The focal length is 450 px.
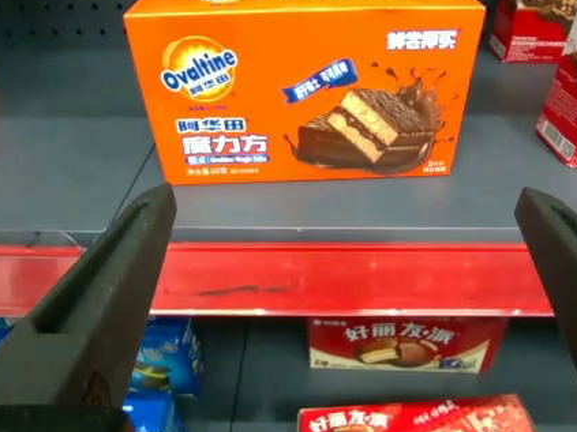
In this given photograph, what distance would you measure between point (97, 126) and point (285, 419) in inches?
17.01

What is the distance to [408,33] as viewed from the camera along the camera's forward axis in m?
0.219

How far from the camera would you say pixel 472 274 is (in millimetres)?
238

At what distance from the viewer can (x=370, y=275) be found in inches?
9.59

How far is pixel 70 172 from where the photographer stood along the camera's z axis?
1.009 feet

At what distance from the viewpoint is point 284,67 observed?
0.233m

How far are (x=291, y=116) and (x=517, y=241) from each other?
0.465 feet

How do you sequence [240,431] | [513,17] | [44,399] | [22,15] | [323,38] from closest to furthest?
[44,399] < [323,38] < [513,17] < [22,15] < [240,431]

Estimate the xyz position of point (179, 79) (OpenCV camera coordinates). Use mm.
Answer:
(-57, -72, 239)

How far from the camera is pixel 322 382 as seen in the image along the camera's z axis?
62.1cm

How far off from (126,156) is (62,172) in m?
0.042

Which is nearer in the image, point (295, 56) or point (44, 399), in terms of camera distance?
point (44, 399)

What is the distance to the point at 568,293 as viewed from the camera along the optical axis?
96 millimetres

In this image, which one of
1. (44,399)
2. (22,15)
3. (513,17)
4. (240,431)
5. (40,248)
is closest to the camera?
(44,399)

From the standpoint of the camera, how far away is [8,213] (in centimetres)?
27.4

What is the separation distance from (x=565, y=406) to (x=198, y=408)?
0.492 meters

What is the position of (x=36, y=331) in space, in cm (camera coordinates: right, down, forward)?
(-4.2, 1.9, 7.7)

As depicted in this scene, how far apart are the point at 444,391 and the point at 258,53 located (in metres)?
0.541

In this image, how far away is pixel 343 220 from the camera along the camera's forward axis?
0.810 feet

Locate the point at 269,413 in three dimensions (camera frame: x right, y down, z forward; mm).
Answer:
(-24, 262, 594)

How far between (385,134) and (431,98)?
32 mm

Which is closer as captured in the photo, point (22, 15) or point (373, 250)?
point (373, 250)
